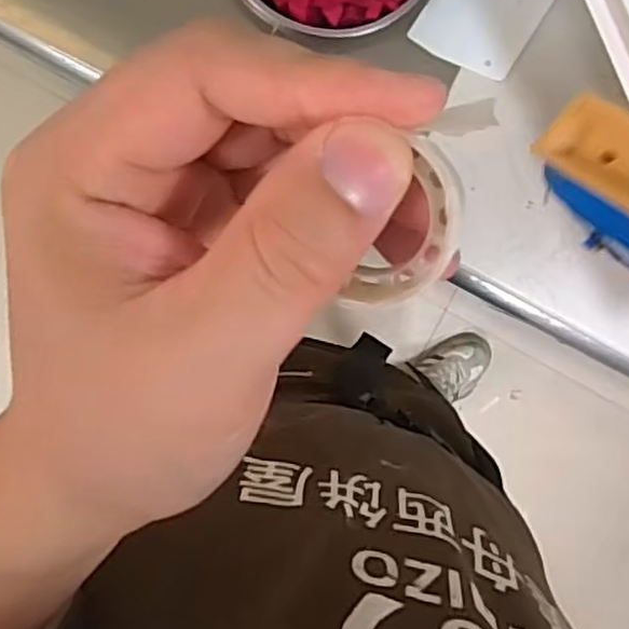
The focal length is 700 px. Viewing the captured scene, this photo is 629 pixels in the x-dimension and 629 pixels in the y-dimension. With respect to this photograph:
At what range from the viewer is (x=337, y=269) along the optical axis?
0.419 feet

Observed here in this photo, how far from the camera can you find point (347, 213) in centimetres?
12.7

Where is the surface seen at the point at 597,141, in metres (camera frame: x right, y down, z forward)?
(0.064, -0.039, 0.150)

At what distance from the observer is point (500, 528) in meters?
0.384

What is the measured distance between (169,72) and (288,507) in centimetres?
24.6

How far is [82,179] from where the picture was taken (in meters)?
0.136

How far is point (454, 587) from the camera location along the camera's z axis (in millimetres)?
316

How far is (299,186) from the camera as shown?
0.124m

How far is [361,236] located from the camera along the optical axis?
129 millimetres

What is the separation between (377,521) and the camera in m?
0.345

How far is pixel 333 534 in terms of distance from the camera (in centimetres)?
32.5

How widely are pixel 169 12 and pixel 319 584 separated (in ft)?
1.714

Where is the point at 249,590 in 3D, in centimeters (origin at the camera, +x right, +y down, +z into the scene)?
(-2.3, 10.0, 28.8)

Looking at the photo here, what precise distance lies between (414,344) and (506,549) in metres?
0.965

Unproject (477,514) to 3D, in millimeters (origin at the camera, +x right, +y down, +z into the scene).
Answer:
(85, 100, 382)
